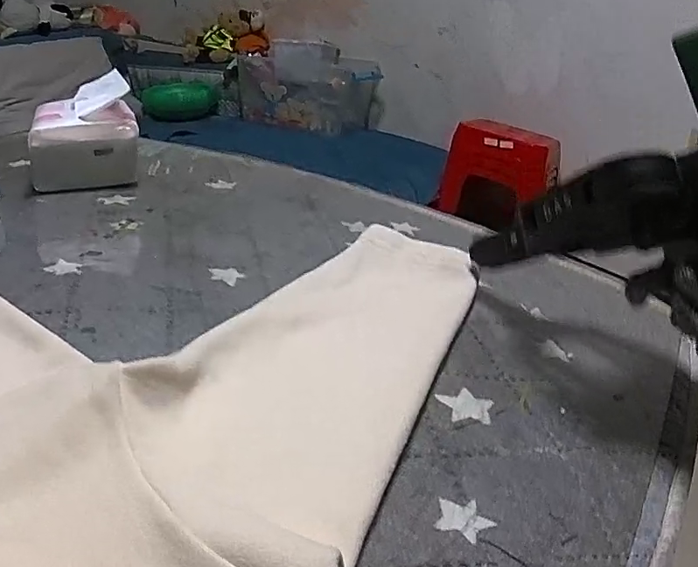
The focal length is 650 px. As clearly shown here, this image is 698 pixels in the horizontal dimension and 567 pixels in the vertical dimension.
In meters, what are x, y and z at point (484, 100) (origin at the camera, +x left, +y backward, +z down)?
(-0.462, -2.086, -0.620)

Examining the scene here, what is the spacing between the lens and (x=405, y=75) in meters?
2.19

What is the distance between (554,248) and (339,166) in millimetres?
1530

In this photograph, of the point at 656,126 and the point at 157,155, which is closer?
the point at 157,155

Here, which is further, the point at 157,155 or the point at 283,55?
the point at 283,55

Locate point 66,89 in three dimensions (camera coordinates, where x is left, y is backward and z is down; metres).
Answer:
(0.972, -2.147, -0.753)

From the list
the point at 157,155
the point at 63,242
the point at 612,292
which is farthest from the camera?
the point at 157,155

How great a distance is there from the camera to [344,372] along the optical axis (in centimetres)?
26.6

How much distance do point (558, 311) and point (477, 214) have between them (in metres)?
1.52

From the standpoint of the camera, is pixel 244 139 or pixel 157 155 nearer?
pixel 157 155

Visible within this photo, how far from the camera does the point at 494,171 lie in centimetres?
181.1

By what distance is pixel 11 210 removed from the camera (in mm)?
439

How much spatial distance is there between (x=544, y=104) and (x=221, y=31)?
1.22 m

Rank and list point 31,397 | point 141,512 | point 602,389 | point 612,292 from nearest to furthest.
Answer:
point 141,512
point 31,397
point 602,389
point 612,292

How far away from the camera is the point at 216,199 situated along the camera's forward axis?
48.4cm

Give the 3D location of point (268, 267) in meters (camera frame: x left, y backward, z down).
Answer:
(0.047, -0.378, -0.010)

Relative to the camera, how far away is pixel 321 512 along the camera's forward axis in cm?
19.6

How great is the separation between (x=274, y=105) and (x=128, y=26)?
93.8cm

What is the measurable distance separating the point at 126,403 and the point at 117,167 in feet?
1.07

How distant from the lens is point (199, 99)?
2.20 metres

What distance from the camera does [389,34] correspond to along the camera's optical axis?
2.17m

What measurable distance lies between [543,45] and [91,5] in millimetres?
1987

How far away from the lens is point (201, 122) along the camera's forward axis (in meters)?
2.17
